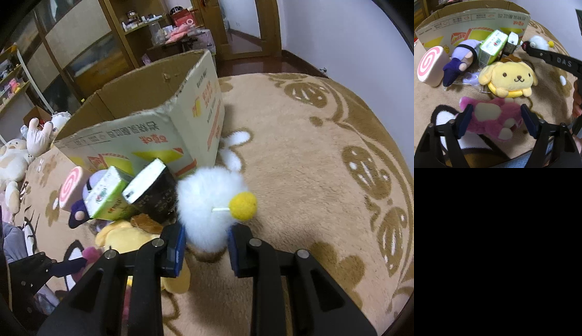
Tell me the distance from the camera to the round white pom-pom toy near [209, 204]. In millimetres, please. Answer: ~90 mm.
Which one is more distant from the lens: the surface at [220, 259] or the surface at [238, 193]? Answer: The surface at [220, 259].
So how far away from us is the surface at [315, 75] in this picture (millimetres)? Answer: ~1020 mm.
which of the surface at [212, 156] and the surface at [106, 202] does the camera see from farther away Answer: The surface at [212, 156].
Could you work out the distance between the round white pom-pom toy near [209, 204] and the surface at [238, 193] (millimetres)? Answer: ~19 mm.
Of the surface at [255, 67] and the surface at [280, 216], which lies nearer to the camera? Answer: The surface at [280, 216].
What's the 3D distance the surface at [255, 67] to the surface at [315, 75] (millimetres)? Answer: ~625 mm.
